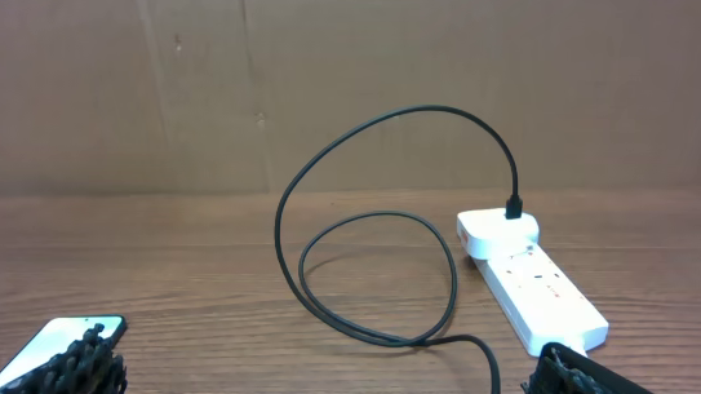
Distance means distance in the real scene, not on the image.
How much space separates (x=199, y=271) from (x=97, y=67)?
1.181 feet

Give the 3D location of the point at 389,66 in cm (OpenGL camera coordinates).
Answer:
(5.0, 17.2, -56.2)

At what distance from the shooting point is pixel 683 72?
1.772ft

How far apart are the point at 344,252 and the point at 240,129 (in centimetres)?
26.1

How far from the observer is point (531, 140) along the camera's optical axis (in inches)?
23.20

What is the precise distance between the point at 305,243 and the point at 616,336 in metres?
0.32

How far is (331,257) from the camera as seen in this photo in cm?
47.0

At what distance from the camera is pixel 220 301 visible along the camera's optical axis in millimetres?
404

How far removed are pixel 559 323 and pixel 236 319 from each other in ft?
0.89

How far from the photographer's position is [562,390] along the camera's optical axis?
8.5 centimetres

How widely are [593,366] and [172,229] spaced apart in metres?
0.55

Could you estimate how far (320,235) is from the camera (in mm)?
488

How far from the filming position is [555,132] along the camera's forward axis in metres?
0.58

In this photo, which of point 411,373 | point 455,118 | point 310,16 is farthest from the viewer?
point 455,118

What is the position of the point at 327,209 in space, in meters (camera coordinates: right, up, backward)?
(-0.033, -0.018, -0.581)

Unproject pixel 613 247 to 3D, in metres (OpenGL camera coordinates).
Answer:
(0.286, -0.055, -0.463)

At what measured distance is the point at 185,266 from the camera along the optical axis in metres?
0.47

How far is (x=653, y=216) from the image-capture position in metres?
0.52

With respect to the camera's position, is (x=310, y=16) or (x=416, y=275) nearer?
(x=416, y=275)

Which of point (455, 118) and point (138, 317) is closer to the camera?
point (138, 317)

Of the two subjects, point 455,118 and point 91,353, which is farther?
point 455,118

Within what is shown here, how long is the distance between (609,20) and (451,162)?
0.825 ft

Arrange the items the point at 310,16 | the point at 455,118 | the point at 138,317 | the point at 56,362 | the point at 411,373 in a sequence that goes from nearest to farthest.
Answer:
the point at 56,362 → the point at 411,373 → the point at 138,317 → the point at 310,16 → the point at 455,118
